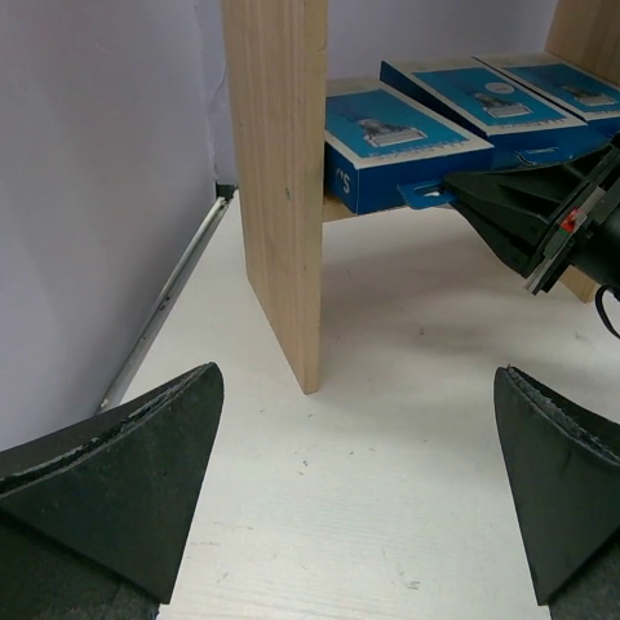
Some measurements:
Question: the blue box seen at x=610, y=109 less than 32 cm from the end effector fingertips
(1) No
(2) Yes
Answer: 1

